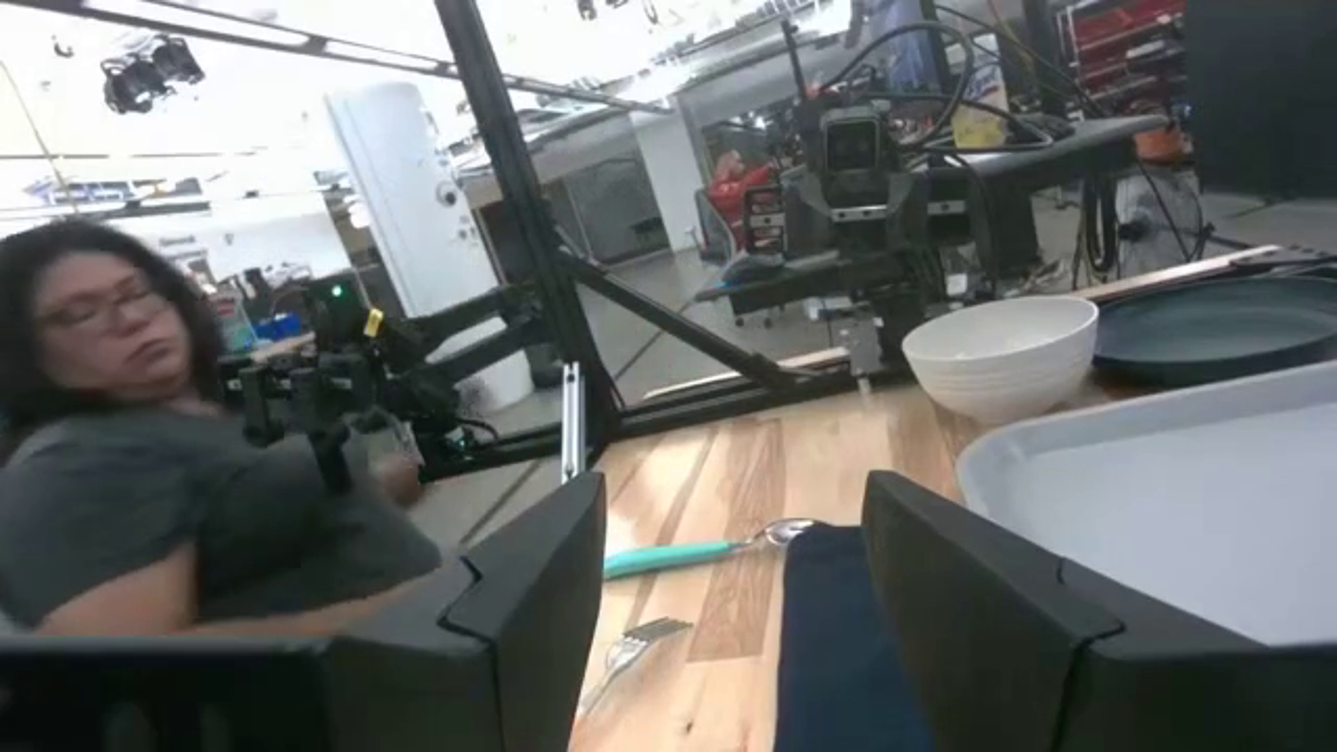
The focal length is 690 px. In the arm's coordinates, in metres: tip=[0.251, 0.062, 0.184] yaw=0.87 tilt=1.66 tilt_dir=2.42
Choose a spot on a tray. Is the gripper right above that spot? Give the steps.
Tray: at (1173, 487)
Going straight down, the gripper lands: below the image
Offset right in the image ≈ 0.252 m
Offset up in the image ≈ 0.282 m
Image right, in the arm's axes = (cos(yaw), sin(yaw)) = (cos(0.87), sin(0.87)) = (0.645, 0.764)
Image up, in the arm's axes = (-sin(yaw), cos(yaw)) = (-0.764, 0.645)
Move = offset right × image right + offset up × image up = 0.252 × (0.645, 0.764) + 0.282 × (-0.764, 0.645) = (-0.053, 0.374) m
Goal = tip + move = (0.251, 0.062) + (-0.053, 0.374) = (0.198, 0.436) m
Distance to move = √((-0.053)² + 0.374²) = 0.378 m
Lined up (within 0.02 m)? 0.378 ≥ 0.02, so no
